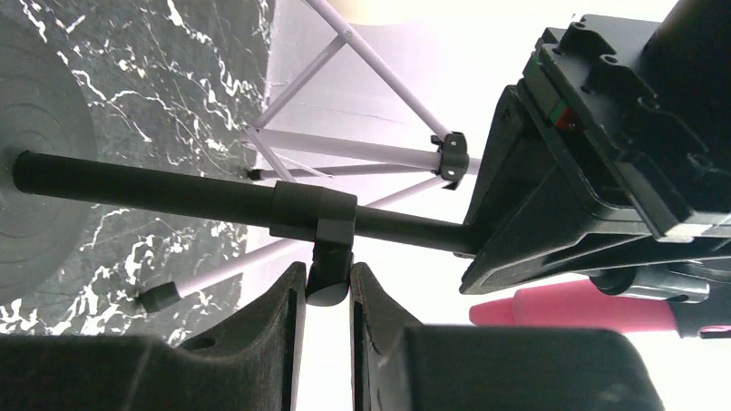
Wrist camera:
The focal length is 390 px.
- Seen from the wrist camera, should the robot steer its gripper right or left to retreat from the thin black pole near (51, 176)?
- right
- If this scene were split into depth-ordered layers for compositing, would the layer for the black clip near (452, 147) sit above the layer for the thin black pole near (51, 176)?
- no
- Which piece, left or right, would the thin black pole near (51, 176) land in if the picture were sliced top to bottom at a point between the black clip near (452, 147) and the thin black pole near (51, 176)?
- left
